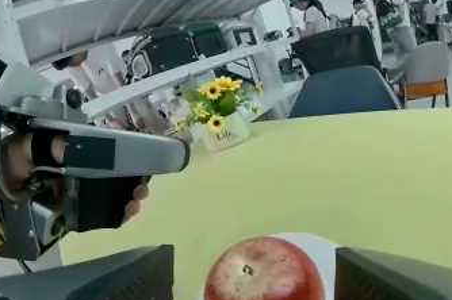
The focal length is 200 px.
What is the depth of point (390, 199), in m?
0.209
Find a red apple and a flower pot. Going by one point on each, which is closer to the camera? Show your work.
Red apple: at (264, 287), depth ≈ 10.0 cm
Flower pot: at (234, 131), depth ≈ 50.3 cm
Comparison: 10.0 < 50.3
Closer to the camera: red apple
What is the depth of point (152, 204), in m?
0.390
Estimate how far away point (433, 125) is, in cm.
29.4
